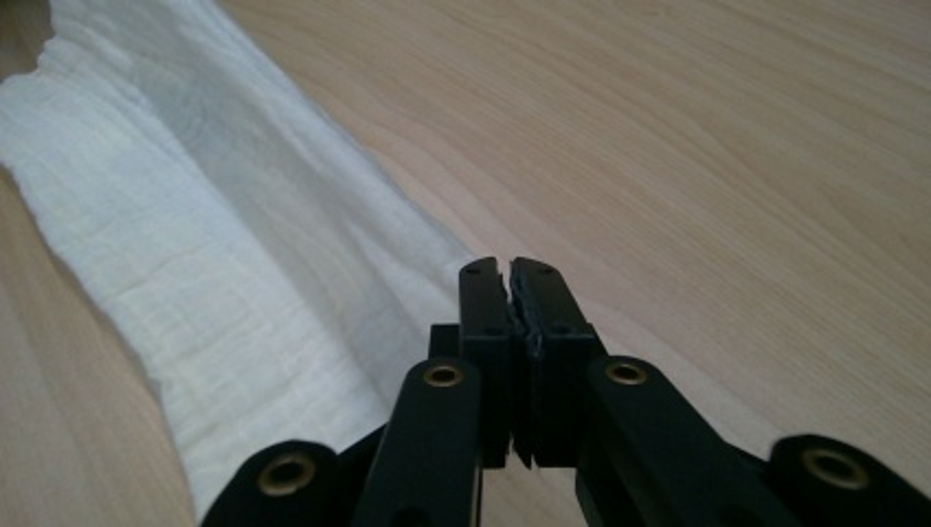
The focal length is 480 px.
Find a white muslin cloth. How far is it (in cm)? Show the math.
Pixel: (262, 266)
Endpoints: (85, 286), (350, 139)
Apparent span = √((350 − 85)² + (286 − 139)²) = 303 px
True span ≈ 11.9 cm
Depth = focal length × true span ÷ apparent span = 480 × 11.9 ÷ 303 = 18.9 cm
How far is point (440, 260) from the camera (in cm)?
18.2
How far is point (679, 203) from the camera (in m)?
0.200
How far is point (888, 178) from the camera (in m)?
0.206
